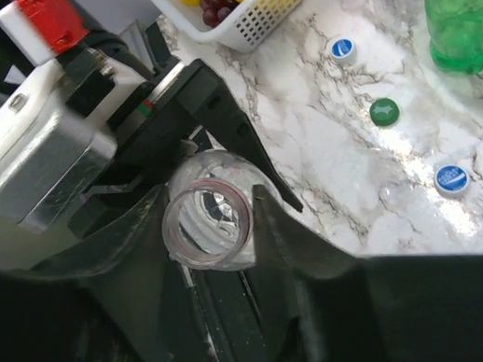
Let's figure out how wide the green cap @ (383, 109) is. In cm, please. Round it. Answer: 3 centimetres.
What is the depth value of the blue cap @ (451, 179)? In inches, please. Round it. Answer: 13 inches.
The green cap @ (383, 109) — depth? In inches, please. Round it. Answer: 16 inches.
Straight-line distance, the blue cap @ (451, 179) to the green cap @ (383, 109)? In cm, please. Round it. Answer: 10 centimetres.
